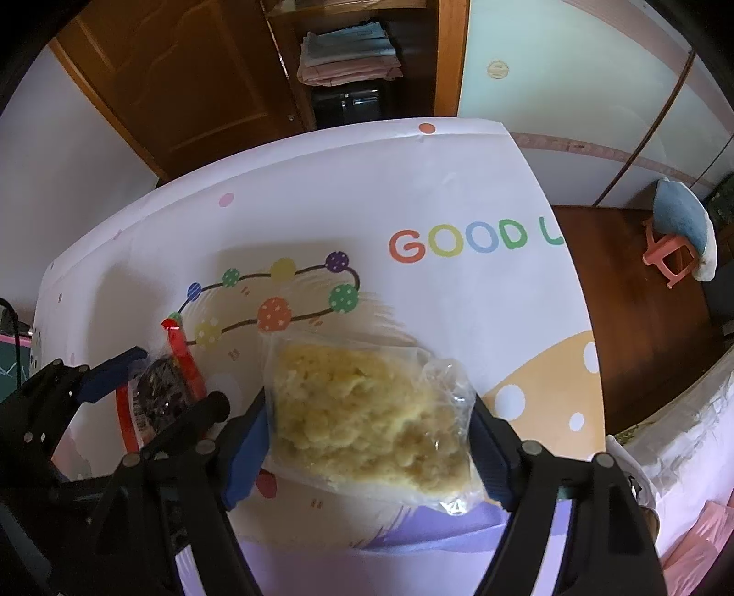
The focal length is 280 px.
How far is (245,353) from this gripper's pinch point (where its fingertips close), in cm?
6.8

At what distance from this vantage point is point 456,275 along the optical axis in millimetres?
137

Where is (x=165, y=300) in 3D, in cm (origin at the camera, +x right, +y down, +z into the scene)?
(-13.6, -1.0, 15.4)

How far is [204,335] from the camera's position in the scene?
0.14 metres

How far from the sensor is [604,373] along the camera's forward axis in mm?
702

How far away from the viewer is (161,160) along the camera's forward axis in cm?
95.9

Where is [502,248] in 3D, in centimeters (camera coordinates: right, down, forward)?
(7.4, -3.7, 13.9)

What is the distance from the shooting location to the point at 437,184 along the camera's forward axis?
0.15 metres

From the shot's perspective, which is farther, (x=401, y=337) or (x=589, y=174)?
(x=589, y=174)

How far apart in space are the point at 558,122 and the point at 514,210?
0.68 m

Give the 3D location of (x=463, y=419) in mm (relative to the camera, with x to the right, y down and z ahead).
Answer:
(35, 38, 94)

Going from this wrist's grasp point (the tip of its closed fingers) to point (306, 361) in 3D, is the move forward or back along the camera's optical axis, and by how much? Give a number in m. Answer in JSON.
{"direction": "back", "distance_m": 0.027}

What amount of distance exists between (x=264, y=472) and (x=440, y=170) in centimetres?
20.2

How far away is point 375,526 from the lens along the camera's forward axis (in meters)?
0.11

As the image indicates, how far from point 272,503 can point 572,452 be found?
0.16m

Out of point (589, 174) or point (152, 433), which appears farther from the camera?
point (589, 174)

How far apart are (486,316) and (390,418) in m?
0.07

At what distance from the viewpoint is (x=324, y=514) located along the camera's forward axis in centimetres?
11.2

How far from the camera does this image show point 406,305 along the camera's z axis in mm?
136

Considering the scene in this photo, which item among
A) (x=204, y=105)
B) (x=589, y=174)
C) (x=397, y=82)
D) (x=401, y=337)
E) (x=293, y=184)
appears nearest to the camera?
(x=401, y=337)

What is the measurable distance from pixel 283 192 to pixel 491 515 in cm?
22.2

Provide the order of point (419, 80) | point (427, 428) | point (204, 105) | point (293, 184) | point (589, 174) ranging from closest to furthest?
point (427, 428), point (293, 184), point (419, 80), point (589, 174), point (204, 105)

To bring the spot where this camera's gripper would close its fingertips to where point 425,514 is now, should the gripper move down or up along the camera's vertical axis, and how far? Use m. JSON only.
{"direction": "down", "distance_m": 0.058}

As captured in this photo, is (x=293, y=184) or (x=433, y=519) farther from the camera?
(x=293, y=184)

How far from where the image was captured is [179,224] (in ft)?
0.56

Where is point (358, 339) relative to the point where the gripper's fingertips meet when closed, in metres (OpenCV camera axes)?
(-0.006, -0.025, 0.005)

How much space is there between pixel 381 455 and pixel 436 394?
1.17 inches
